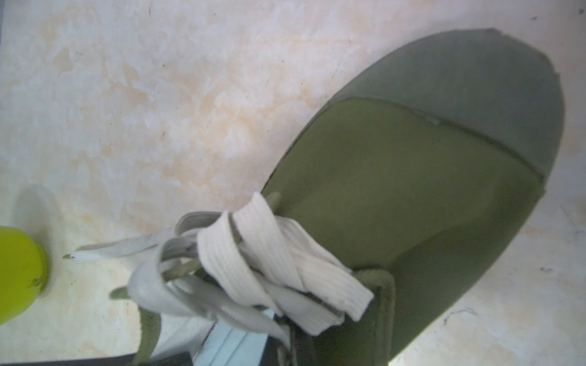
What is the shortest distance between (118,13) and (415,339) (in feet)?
1.16

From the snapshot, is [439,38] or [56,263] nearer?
[439,38]

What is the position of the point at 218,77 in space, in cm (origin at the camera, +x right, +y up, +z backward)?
(-5.6, 8.5, -16.3)

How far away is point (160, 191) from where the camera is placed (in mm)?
186

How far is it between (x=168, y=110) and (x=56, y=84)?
18.1 cm

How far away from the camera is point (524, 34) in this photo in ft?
0.33

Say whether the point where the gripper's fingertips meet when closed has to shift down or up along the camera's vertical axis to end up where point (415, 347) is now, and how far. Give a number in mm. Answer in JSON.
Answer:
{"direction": "down", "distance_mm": 33}

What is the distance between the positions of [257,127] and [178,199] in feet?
0.30

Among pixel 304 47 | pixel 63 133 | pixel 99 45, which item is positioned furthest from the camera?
pixel 63 133

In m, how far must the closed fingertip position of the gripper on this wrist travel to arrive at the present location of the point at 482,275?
0.10

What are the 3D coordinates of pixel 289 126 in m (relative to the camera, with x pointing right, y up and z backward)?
(0.000, 0.042, -0.143)

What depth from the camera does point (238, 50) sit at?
15.6cm

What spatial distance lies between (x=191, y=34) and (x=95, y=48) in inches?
5.07

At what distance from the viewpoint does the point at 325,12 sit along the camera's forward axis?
134 millimetres

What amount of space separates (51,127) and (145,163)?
6.44 inches

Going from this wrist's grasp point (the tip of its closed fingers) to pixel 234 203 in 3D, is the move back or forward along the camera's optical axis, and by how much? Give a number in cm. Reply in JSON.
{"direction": "forward", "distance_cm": 6.3}

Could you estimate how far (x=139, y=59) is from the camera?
0.19 meters

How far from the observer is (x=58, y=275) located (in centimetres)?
23.9

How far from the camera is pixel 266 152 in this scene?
0.15m

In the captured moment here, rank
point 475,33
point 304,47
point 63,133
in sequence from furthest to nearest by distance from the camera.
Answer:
point 63,133 > point 304,47 > point 475,33

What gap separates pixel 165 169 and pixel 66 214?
159 millimetres

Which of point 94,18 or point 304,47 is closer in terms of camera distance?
point 304,47

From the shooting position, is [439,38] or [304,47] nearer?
[439,38]

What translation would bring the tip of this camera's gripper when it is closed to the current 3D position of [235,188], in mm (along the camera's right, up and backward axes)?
(-43, 53, -63)

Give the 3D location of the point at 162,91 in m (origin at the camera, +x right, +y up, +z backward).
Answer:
(-0.115, 0.084, -0.184)

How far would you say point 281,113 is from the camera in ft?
0.47

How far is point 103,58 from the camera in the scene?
0.21 metres
